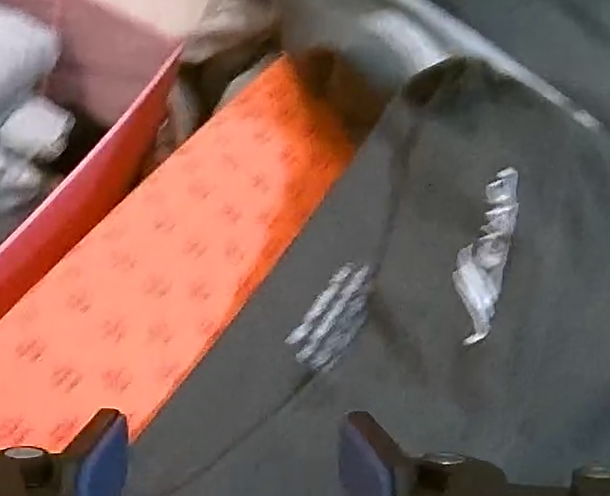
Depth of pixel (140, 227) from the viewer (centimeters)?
That's 30.6 centimeters.

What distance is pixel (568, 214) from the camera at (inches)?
About 13.0 inches.

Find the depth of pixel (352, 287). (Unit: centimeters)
Roughly 29.5 centimeters from the viewpoint.

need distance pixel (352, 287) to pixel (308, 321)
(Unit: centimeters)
roughly 2.5 centimeters

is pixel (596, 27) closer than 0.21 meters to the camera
No

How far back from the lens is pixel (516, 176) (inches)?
It's roughly 12.9 inches from the lens.

